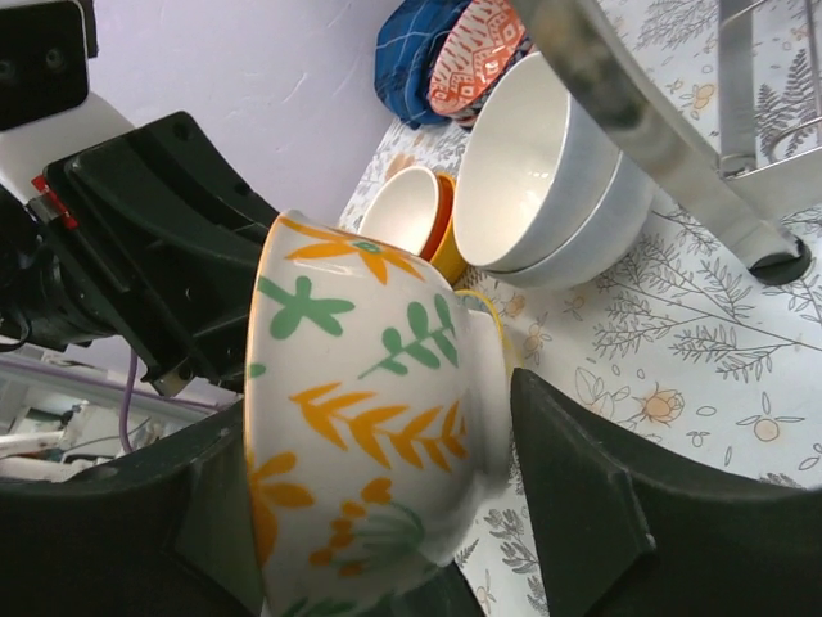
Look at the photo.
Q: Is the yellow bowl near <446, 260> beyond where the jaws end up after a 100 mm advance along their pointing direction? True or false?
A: true
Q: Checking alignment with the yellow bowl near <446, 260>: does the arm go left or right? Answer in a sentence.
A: With the gripper as reference, the yellow bowl near <446, 260> sits to the right.
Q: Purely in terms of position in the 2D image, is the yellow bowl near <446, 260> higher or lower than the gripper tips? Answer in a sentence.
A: In the 2D image, the yellow bowl near <446, 260> appears higher than the gripper tips.
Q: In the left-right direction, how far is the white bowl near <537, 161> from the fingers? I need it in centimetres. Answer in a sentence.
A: Measured left/right from the fingertips, the white bowl near <537, 161> sits 8.1 cm to the right.
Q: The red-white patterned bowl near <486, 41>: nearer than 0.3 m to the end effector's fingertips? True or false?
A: false
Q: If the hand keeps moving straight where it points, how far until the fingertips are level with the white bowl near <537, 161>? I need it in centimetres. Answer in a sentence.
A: The forward distance from the fingertips along the gripper's pointing direction to the white bowl near <537, 161> is 20.2 cm.
